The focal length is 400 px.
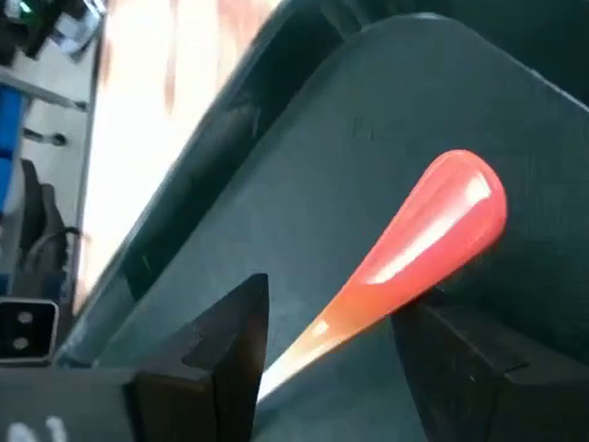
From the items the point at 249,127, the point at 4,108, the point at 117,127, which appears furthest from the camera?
the point at 4,108

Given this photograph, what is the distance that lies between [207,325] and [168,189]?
0.151m

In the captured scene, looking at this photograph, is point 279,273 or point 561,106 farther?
point 279,273

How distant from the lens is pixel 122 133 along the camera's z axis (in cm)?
32.2

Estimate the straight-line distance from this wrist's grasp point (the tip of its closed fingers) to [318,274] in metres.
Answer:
0.044

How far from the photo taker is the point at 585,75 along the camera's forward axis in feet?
0.322

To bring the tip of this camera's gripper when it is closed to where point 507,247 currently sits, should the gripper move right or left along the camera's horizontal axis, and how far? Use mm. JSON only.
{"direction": "right", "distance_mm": 49}

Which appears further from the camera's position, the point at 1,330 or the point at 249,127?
the point at 1,330

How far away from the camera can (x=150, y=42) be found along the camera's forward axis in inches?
12.65

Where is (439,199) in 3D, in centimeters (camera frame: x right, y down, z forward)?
(3.2, -0.5, 8.8)

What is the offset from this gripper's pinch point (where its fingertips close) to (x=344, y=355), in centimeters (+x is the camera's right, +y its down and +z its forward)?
(0.7, 2.8, 2.9)

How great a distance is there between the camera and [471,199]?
0.274 feet

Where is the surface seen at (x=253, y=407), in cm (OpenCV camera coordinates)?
(-0.9, 4.1, 8.7)

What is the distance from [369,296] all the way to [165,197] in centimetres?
15.1

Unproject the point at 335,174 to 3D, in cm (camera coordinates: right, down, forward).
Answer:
(1.6, -1.8, 15.7)

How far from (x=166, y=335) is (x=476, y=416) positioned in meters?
0.185

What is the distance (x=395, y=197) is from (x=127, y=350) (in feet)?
0.640

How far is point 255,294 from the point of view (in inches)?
3.51

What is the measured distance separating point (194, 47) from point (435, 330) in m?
0.250

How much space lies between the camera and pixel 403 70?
0.144 metres

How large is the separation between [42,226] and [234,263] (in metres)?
1.437

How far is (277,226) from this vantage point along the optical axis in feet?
0.569

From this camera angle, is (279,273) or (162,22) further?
(162,22)

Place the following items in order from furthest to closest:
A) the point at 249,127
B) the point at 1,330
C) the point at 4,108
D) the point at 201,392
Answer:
the point at 4,108 > the point at 1,330 > the point at 249,127 > the point at 201,392

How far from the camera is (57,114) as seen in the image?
3194 millimetres

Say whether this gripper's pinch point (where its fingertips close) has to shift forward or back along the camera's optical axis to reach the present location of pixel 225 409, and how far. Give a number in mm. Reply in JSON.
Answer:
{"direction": "back", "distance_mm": 45}

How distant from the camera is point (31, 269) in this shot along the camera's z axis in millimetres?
320
